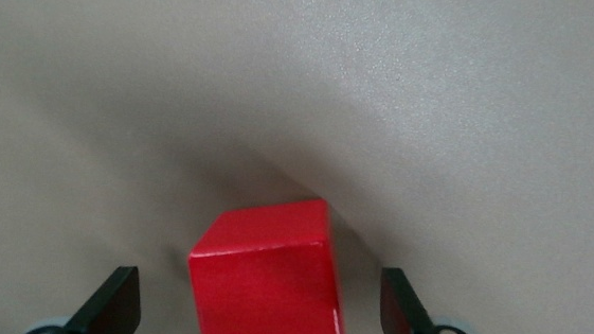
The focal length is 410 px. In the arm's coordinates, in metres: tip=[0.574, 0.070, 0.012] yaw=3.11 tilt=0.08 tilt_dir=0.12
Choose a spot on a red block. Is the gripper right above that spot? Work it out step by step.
Red block: at (261, 263)
Going straight down, the gripper lands at: (261, 277)
Gap right in the image: about 0.004 m
Gap up in the image: about 0.017 m
Image right, in the arm's axes = (cos(yaw), sin(yaw)) = (cos(3.11), sin(3.11)) = (-1.000, 0.032)
Image up, in the arm's axes = (-sin(yaw), cos(yaw)) = (-0.032, -1.000)
Move = gap right * image right + gap up * image up = 0.004 * (-1.000, 0.032) + 0.017 * (-0.032, -1.000) = (-0.005, -0.017) m
Target = tip + move = (0.574, 0.070) + (-0.005, -0.017) = (0.569, 0.053) m
Length of the move = sqrt((-0.005)^2 + (-0.017)^2) = 0.018 m
Lined up (within 0.02 m)? 0.018 < 0.02, so yes
